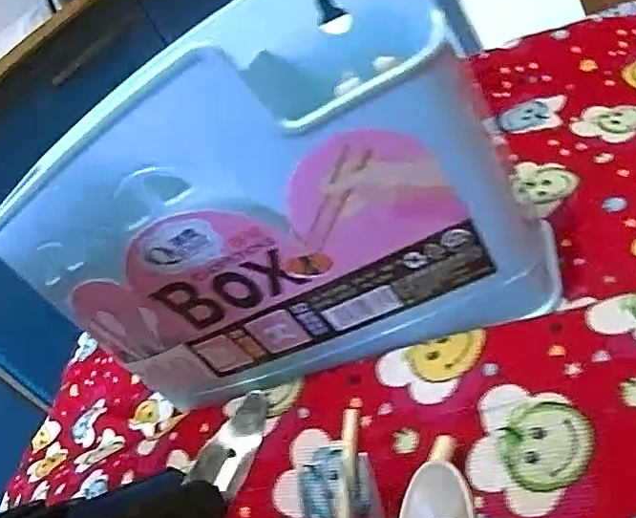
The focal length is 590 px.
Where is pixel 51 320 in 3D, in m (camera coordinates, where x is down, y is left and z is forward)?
(0.057, 0.332, 0.669)

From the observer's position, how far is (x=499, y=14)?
1334mm

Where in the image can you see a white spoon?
[433,502]

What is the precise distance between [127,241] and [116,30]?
0.66 m

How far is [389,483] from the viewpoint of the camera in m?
0.17

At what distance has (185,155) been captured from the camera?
17.1 centimetres

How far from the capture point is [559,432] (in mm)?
144

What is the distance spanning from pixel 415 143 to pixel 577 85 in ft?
0.60

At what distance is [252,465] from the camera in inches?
8.26

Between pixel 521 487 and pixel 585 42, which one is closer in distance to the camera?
pixel 521 487

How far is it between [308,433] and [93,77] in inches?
26.40

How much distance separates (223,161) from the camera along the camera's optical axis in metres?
0.17

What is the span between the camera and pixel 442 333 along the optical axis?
0.20 m

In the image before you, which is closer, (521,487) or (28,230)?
(521,487)

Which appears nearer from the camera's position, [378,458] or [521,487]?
[521,487]

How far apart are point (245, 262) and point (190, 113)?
0.179ft

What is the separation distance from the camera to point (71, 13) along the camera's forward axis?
0.67m

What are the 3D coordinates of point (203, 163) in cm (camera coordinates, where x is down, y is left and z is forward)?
(-2.9, 3.5, 17.3)
